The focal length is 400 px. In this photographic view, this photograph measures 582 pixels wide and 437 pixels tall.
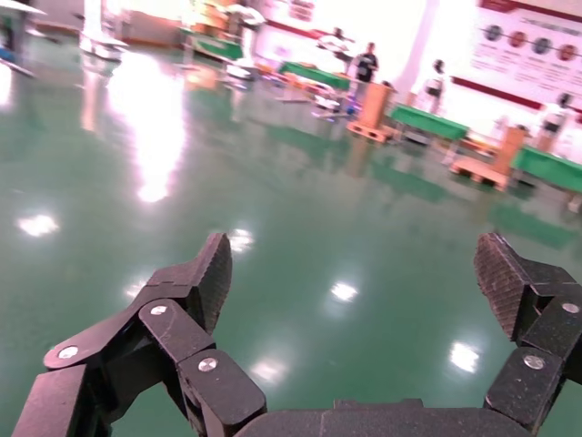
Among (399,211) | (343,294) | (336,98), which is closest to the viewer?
(343,294)

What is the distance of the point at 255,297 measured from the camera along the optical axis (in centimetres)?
201.9

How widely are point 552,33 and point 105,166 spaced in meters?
7.935

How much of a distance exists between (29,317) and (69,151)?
73.32 inches

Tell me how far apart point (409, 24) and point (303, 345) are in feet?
26.509

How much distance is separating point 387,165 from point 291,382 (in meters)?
4.117

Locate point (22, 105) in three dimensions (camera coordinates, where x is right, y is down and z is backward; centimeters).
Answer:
(-240.4, -101.7, -378.0)

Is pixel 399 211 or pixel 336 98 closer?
pixel 399 211

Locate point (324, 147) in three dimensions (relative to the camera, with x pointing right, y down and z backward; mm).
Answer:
(446, -937, -5212)

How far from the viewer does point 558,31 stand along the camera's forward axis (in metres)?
6.883

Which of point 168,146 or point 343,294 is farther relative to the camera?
point 168,146

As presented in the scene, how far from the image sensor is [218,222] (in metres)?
2.672

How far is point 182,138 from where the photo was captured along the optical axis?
402.8 centimetres

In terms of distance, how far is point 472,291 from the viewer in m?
2.661

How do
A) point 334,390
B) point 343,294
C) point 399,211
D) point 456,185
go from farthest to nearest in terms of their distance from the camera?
point 456,185 > point 399,211 > point 343,294 > point 334,390

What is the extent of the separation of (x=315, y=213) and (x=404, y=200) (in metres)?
1.319

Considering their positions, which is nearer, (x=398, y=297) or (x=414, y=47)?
(x=398, y=297)

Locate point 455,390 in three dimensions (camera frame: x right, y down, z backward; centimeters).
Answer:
(76.0, 79.5, -175.7)

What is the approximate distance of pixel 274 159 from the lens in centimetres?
418.5

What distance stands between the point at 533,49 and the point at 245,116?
5.765 metres

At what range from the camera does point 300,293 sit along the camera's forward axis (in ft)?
7.053

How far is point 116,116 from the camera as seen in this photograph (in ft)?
13.539

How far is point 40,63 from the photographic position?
5310 millimetres
